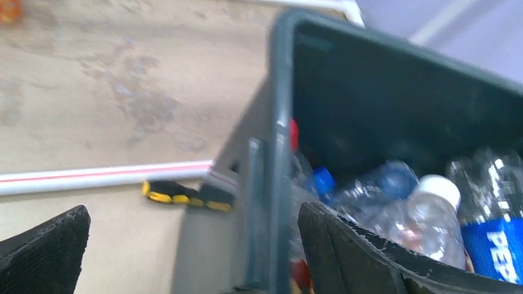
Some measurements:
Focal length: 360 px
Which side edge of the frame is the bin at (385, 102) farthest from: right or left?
left
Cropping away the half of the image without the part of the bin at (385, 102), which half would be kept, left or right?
right
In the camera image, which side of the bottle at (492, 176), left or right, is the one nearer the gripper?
left
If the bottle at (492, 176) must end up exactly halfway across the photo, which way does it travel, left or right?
left
